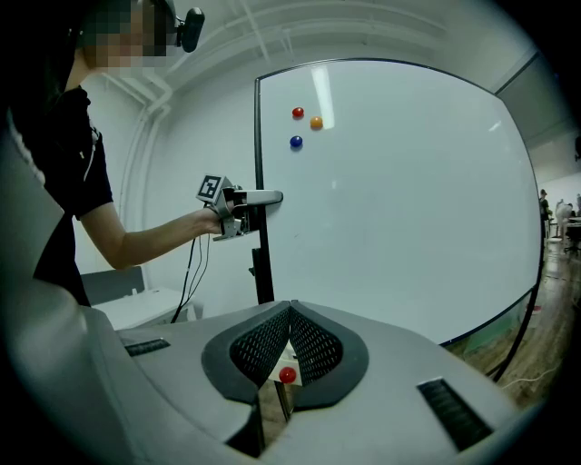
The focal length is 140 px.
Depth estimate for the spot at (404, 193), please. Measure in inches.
approx. 10.0 in
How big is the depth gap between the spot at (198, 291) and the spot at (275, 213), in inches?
approx. 23.5 in
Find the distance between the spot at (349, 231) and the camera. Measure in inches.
approx. 11.1 in
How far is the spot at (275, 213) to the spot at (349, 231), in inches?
approx. 6.7 in
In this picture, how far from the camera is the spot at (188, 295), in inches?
approx. 33.4 in
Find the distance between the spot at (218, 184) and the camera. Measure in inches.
approx. 10.2 in
